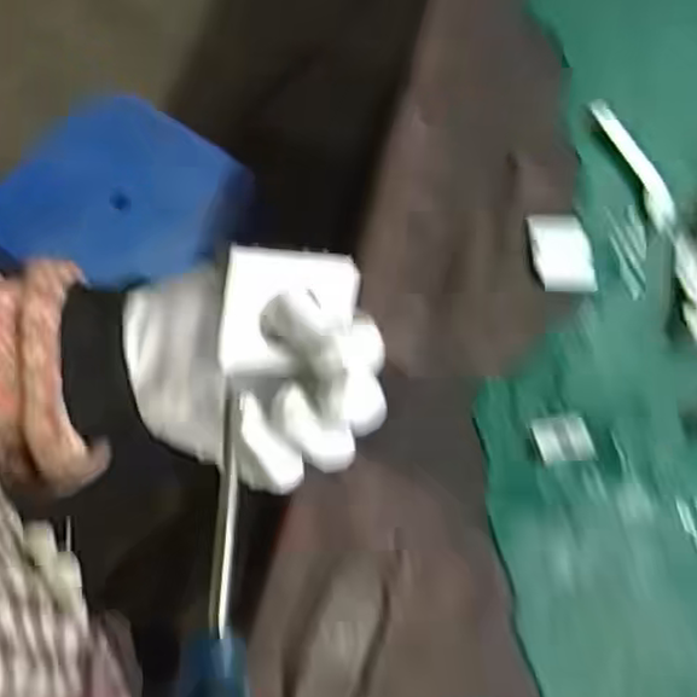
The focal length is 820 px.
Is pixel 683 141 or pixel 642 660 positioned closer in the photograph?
pixel 642 660

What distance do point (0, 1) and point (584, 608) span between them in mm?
1723

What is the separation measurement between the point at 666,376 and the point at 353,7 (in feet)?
4.287

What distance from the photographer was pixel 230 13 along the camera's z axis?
169.1 centimetres

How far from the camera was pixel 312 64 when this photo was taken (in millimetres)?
1712

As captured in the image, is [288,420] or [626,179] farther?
[626,179]

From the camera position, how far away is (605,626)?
527 millimetres

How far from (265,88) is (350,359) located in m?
1.519

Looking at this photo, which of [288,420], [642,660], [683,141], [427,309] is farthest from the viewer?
[683,141]

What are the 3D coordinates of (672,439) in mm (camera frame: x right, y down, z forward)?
(212, 58, 569)

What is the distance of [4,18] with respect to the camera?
1.680 m

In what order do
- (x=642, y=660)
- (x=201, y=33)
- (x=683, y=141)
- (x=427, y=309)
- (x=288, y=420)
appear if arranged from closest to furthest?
(x=288, y=420), (x=642, y=660), (x=427, y=309), (x=683, y=141), (x=201, y=33)

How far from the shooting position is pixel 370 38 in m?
1.661

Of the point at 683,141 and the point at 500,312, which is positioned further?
the point at 683,141

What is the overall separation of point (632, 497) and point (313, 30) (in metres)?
1.388

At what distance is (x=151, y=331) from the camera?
365 mm

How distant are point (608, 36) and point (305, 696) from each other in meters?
0.553

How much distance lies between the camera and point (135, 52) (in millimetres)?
1717

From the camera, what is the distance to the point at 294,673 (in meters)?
0.488

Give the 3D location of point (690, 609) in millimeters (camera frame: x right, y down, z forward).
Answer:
(207, 158, 537)

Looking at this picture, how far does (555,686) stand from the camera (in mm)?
505

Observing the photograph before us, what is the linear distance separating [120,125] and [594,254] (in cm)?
61.4

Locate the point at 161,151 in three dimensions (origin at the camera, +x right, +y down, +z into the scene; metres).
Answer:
(-0.231, -0.243, 0.975)
